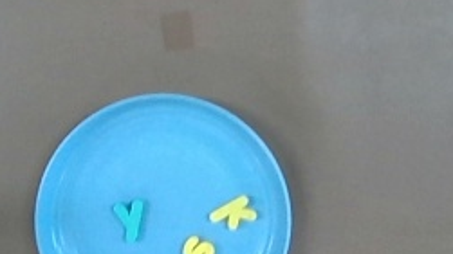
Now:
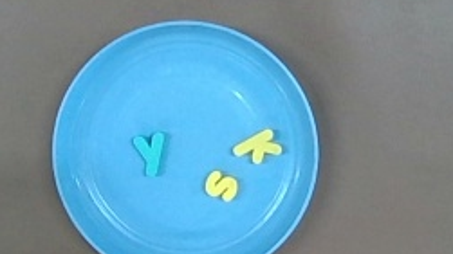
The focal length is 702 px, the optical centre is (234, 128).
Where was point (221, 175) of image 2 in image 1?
[198, 241]
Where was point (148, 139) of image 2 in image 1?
[128, 206]
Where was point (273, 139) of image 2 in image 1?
[248, 205]
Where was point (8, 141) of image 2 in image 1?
out of view
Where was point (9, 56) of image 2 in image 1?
out of view
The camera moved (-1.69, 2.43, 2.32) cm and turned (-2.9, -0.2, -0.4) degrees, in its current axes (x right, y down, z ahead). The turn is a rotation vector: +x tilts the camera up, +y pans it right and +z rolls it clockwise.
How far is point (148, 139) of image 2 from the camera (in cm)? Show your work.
Match in image 1: (128, 206)
Lens distortion: small
With the camera's turn undone = (128, 206) rotated by (2.9, 0.2, 0.4) degrees = (131, 169)
Shift in y = 169 - 139 = 30 px
Pixels from centre = 169 - 128 = 41 px
Depth = (focal length * move down - pixels from centre * move ahead) / shift = (702 * 2.43 - 41 * 2.32) / 30 = (1705.86 - 95.12) / 30 = 1610.74 / 30 = 53.7 cm
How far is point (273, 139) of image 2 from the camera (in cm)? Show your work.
Match in image 1: (248, 205)
Lens distortion: small
With the camera's turn undone = (248, 205) rotated by (2.9, 0.2, 0.4) degrees = (250, 169)
Shift in y = 169 - 139 = 30 px
Pixels from centre = 169 - 128 = 41 px
Depth = (focal length * move down - pixels from centre * move ahead) / shift = (702 * 2.43 - 41 * 2.32) / 30 = (1705.86 - 95.12) / 30 = 1610.74 / 30 = 53.7 cm
